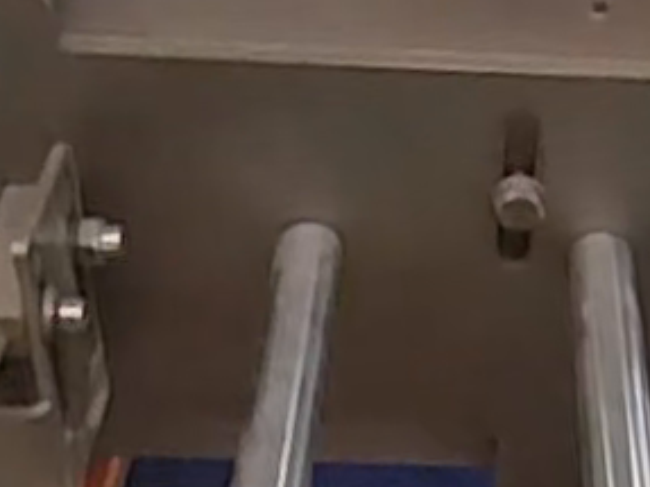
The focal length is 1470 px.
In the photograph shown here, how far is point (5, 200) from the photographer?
0.562m

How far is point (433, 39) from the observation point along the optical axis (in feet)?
1.738

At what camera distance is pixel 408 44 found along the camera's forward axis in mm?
532

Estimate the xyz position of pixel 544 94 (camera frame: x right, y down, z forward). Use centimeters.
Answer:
(8.0, -5.5, 53.2)

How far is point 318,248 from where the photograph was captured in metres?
0.565

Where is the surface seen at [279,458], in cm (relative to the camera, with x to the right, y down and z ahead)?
(-1.4, 6.9, 48.1)

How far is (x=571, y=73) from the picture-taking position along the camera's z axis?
1.731ft

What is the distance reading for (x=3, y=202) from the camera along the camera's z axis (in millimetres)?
561

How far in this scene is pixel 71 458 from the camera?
564mm

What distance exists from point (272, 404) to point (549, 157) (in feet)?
0.457

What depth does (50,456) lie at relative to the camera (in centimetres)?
55.1

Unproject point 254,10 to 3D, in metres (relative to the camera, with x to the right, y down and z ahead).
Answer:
(-0.025, -0.083, 0.533)

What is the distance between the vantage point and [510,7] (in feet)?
1.708
